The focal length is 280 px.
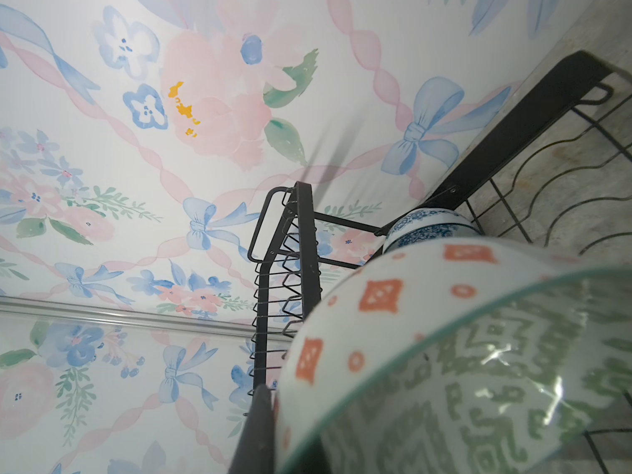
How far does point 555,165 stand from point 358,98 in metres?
0.228

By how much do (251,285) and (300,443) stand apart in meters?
0.672

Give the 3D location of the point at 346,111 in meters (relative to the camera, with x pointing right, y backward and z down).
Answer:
(0.039, -0.405, -0.164)

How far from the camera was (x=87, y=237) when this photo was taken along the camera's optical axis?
1.750 feet

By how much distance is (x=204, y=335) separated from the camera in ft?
2.700

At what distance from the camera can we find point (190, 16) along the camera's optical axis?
30.4cm

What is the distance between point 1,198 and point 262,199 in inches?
18.87

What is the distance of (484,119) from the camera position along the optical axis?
0.435 meters

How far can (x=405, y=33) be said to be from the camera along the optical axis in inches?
13.60

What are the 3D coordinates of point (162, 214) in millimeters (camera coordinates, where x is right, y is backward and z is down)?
(-300, -510, -41)

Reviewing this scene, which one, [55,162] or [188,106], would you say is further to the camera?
[55,162]

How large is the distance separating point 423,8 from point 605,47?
0.568 feet

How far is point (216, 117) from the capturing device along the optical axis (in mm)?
390

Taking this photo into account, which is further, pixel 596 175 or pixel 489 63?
pixel 489 63

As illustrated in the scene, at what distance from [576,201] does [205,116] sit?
43.3cm

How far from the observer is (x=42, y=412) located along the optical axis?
559mm

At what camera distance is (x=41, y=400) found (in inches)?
22.41

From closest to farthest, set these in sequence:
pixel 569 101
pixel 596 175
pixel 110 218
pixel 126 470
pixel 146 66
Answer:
pixel 569 101, pixel 596 175, pixel 146 66, pixel 110 218, pixel 126 470

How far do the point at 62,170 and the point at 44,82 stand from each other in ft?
0.474

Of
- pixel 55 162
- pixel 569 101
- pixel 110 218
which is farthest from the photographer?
pixel 110 218

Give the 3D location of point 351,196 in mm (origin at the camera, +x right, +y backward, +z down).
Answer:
(59, -521, -67)

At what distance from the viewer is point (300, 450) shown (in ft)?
0.196

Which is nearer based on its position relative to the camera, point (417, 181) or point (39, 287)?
point (417, 181)
